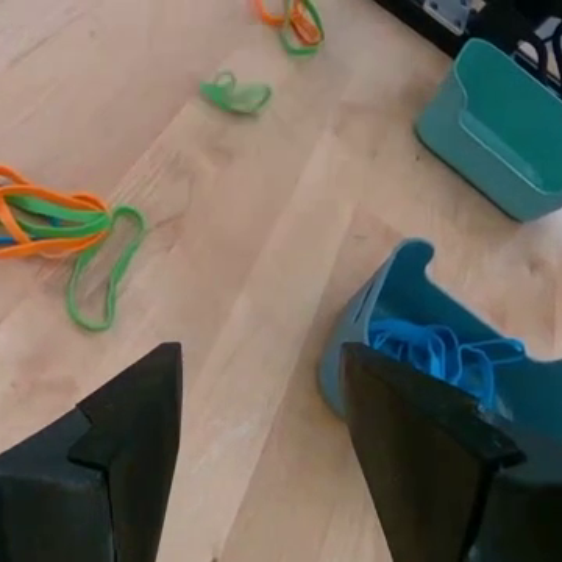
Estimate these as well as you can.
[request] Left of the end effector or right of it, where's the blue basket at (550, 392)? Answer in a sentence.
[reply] The blue basket at (550, 392) is positioned to the gripper's right.
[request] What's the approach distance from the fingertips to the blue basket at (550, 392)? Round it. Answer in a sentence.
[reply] In the pointing direction, the distance still to close between the jaws and the blue basket at (550, 392) is 7 in.
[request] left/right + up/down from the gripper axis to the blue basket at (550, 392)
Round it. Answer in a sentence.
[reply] The gripper should go 8 in to the right and 4 in down.
